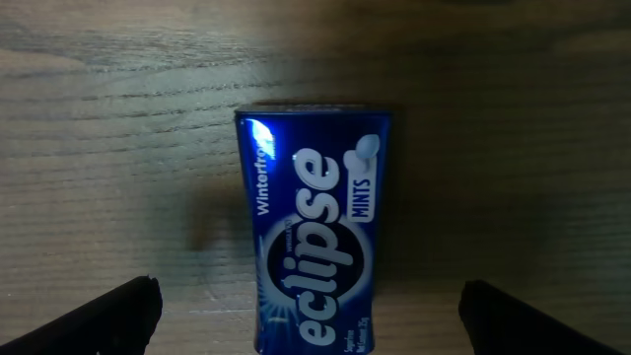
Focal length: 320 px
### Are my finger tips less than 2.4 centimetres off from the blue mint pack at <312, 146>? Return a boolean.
False

